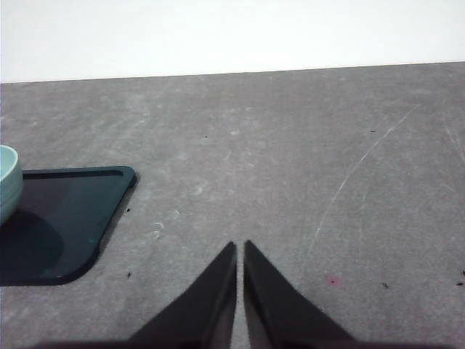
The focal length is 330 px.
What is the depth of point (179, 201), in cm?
33.6
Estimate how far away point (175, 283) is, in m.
0.252
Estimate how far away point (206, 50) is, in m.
0.659
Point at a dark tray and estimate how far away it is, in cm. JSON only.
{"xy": [51, 239], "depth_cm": 29.7}
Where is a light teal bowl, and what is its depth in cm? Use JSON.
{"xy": [7, 196], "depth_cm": 28.7}
